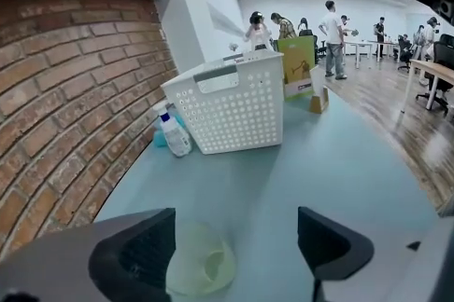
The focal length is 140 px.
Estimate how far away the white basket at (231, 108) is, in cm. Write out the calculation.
Physical size: about 22.0 cm
Edges: (182, 116), (283, 94)
Size in pixels = sqrt((283 - 182)^2 + (116 - 94)^2) = 103 px
Depth = focal length * physical size / size in pixels = 140 * 22.0 / 103 = 29.9 cm
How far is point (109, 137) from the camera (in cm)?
36.8
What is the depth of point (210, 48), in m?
0.838
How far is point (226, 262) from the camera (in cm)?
17.3
